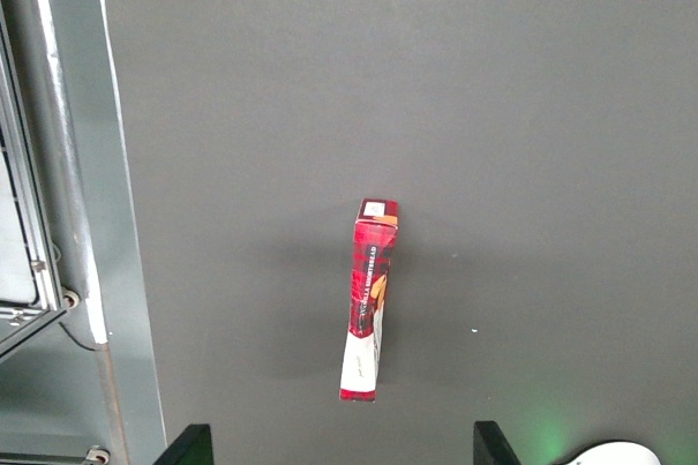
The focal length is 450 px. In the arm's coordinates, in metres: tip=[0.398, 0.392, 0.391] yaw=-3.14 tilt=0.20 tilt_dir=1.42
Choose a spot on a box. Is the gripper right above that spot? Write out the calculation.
Box: pixel (375, 230)
Where the gripper would land: (367, 229)
Error right in the picture ~ 0.008 m
Error up in the picture ~ -0.001 m
Picture right, in the arm's axes = (cos(yaw), sin(yaw)) = (cos(-3.14), sin(-3.14)) = (-1.000, -0.002)
Picture up, in the arm's axes = (-sin(yaw), cos(yaw)) = (0.002, -1.000)
Move = error right * picture right + error up * picture up = 0.008 * (-1.000, -0.002) + (-0.001) * (0.002, -1.000) = (-0.008, 0.001) m
Goal = tip + move = (0.398, 0.392) + (-0.008, 0.001) = (0.390, 0.393) m
Distance to move = sqrt((-0.008)**2 + 0.001**2) = 0.008 m
Lined up (within 0.02 m)? 0.008 < 0.02, so yes
